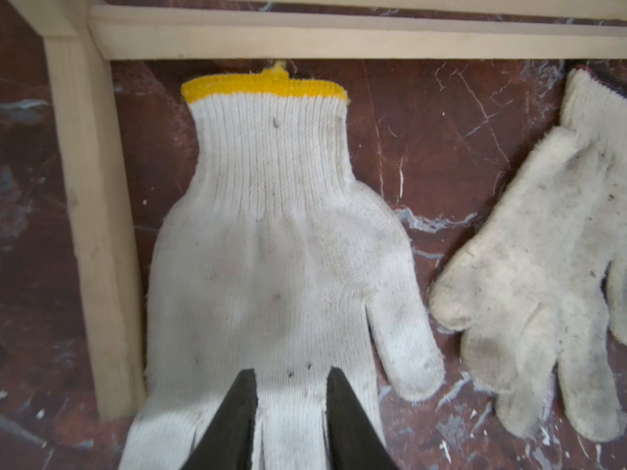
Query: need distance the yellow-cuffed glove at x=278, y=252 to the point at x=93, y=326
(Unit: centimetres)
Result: roughly 7.2 centimetres
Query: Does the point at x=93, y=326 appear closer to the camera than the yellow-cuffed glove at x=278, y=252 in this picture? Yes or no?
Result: yes
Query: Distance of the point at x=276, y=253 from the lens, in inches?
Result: roughly 4.7 inches
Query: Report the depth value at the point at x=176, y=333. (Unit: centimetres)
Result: roughly 10.4 centimetres
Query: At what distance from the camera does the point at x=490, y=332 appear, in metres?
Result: roughly 0.159 metres
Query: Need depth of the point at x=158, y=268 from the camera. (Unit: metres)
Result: roughly 0.104 metres
